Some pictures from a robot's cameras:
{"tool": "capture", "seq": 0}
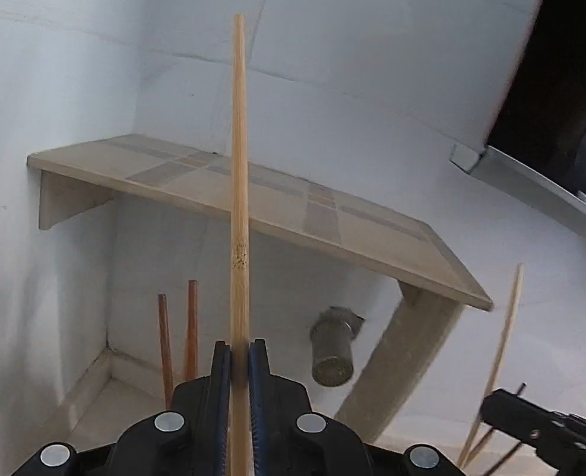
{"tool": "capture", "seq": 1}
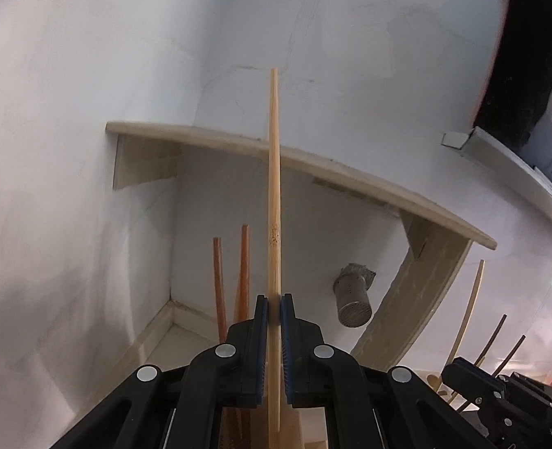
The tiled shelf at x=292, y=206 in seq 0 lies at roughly 22.9 cm from the camera.
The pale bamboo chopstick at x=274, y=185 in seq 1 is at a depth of 13.6 cm.
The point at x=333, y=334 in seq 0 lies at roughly 34.4 cm from the camera.
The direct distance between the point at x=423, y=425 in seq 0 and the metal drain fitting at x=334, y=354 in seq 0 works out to 19.9 cm.
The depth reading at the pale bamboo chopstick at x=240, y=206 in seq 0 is 13.5 cm.
